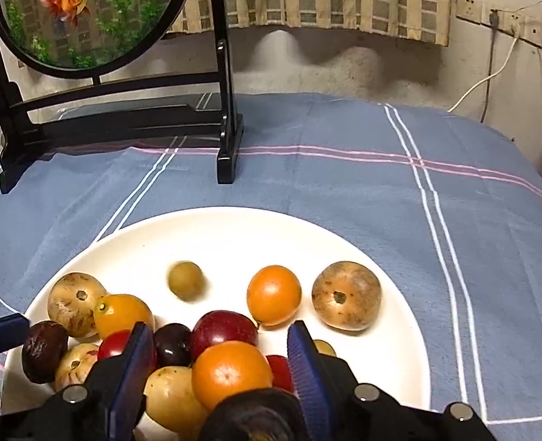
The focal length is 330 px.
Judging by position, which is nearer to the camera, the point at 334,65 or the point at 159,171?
the point at 159,171

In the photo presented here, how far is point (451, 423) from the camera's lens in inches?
2.52

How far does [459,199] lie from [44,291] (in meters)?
0.379

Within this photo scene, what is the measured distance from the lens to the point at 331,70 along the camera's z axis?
933 mm

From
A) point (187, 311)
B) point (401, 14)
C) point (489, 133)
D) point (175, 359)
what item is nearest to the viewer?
point (175, 359)

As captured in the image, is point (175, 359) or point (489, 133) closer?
point (175, 359)

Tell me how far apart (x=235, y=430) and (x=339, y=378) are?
0.142 ft

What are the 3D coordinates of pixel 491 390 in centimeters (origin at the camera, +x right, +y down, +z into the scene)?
(14.8, 10.4, 16.1)

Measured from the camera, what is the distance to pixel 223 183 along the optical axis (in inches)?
14.31

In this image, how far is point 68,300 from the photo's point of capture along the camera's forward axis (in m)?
0.179

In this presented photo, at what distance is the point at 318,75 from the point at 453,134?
623 mm

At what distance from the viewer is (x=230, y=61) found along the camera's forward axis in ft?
1.132

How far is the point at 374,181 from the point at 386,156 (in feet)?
0.192

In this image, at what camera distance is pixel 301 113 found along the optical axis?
478mm

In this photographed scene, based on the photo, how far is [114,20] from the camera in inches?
12.38

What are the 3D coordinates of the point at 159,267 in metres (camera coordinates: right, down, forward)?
(-0.085, 0.035, 0.243)

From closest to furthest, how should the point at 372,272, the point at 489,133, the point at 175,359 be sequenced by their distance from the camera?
the point at 175,359, the point at 372,272, the point at 489,133

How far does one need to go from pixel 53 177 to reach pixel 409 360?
1.442ft

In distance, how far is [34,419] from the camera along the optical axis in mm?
59

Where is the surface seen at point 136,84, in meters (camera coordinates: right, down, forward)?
(-0.160, -0.171, 0.365)

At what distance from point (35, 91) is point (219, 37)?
1203mm

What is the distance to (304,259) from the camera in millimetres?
239

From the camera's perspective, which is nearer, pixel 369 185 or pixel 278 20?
pixel 369 185
